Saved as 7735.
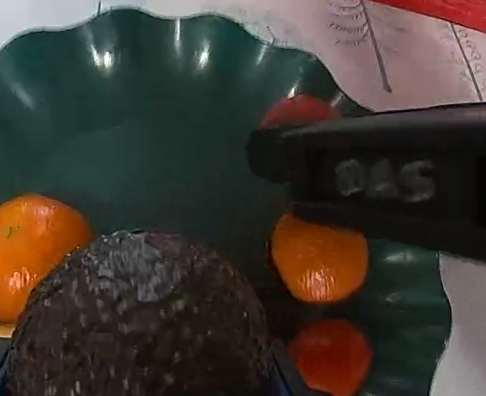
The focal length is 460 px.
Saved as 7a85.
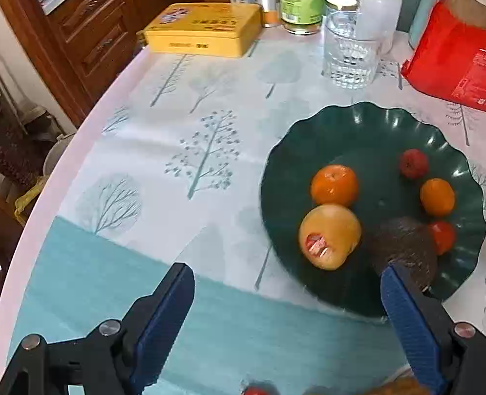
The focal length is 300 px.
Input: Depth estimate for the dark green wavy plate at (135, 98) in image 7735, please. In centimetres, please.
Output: 20.1 centimeters
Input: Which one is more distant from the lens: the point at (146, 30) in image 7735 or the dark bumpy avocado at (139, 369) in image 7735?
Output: The point at (146, 30) in image 7735
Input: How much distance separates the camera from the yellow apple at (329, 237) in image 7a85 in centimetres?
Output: 23.3 centimeters
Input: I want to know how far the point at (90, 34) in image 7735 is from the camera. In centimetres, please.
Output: 19.3 centimeters
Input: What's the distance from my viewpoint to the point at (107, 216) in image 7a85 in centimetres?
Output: 33.1 centimeters
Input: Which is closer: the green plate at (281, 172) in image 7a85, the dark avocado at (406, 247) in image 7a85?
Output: The dark avocado
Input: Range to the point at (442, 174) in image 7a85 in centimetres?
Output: 28.4 centimeters
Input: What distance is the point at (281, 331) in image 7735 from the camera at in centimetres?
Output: 18.0 centimeters
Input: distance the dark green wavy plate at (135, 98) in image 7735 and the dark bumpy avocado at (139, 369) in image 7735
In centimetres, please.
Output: 15.1 centimeters
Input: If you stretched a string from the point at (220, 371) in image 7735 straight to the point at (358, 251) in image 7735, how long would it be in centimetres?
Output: 10.5 centimeters
